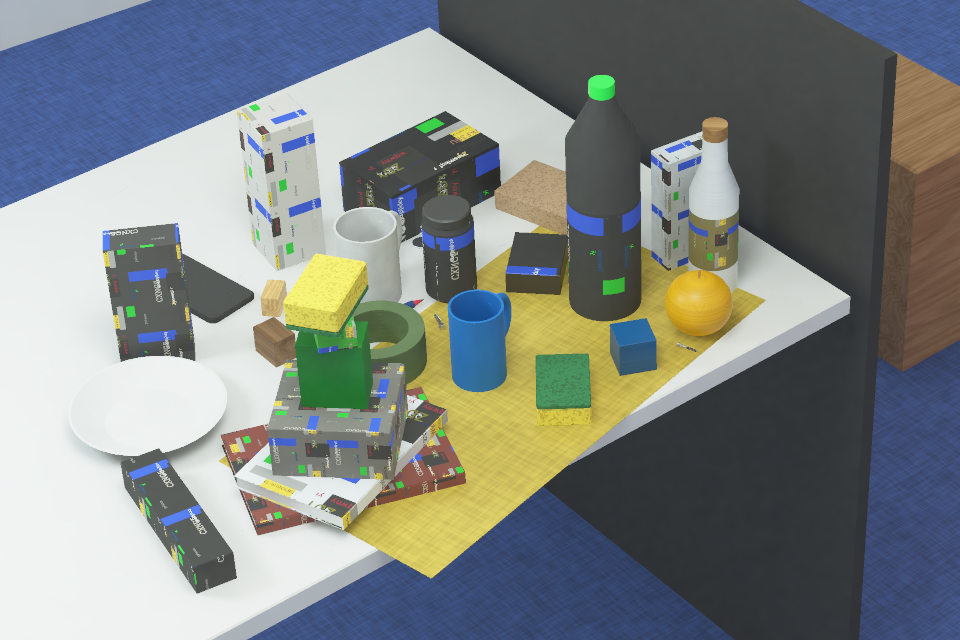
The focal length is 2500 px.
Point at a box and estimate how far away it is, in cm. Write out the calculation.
Position in the image: (339, 430)
Edge pixels: (270, 417), (405, 421)
Apparent size = sqrt((405 - 270)**2 + (421 - 417)**2) = 135 px
True size ~ 15.3 cm
Distance = focal length * true size / apparent size = 2500 * 15.3 / 135 = 283.3 cm
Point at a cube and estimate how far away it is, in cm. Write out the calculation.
Position in the image: (633, 347)
Edge pixels: (629, 321), (637, 372)
Apparent size = sqrt((637 - 629)**2 + (372 - 321)**2) = 52 px
True size ~ 6.1 cm
Distance = focal length * true size / apparent size = 2500 * 6.1 / 52 = 293.3 cm
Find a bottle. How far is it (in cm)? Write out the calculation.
Position in the image: (603, 207)
Edge pixels: (566, 198), (640, 198)
Apparent size = 640 - 566 = 74 px
True size ~ 8.7 cm
Distance = focal length * true size / apparent size = 2500 * 8.7 / 74 = 293.9 cm
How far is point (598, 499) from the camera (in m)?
3.808
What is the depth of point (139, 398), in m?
2.933
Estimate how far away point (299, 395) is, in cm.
276.7
